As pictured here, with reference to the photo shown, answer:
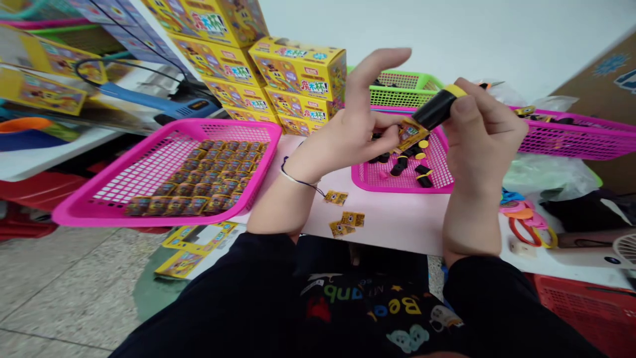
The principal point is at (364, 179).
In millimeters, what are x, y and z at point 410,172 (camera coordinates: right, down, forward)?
(136, -29, 465)

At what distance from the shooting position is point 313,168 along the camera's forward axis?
0.162m

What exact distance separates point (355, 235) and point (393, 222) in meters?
0.098

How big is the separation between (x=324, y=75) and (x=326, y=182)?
0.310 m

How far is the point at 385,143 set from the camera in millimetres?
163

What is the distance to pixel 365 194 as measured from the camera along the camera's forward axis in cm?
41.4

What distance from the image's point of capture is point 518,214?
405 millimetres

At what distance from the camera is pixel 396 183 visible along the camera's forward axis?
0.439m

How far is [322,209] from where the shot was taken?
372 millimetres

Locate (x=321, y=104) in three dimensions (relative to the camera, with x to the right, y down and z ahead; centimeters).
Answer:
(-10.3, -24.0, 38.2)

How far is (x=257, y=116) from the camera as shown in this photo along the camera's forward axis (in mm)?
470

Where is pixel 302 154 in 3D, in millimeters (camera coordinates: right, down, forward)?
(-63, -34, 163)

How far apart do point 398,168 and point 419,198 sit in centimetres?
12.1

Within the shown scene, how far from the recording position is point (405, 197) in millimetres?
425

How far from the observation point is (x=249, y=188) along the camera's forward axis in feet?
0.980

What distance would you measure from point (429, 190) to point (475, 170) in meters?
0.160
